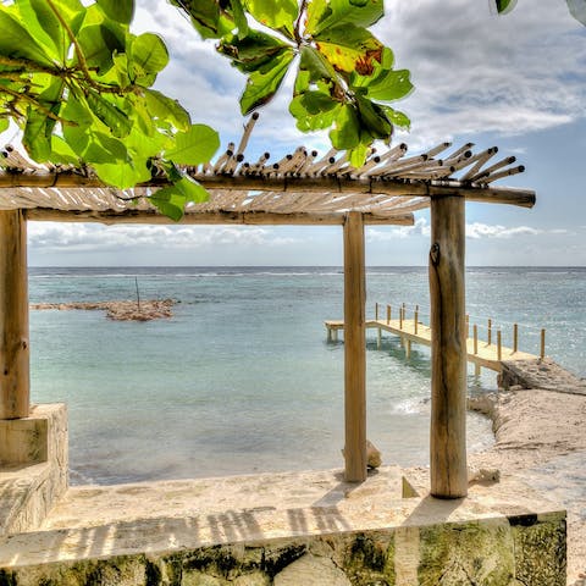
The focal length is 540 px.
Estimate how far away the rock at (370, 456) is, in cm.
418.4
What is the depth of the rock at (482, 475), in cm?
433.2
